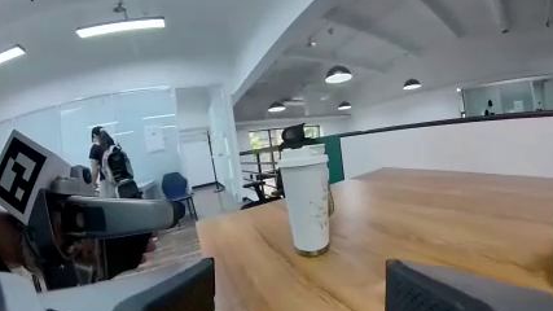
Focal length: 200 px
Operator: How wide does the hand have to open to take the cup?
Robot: Roughly 79 mm.
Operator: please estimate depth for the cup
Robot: Roughly 332 mm.
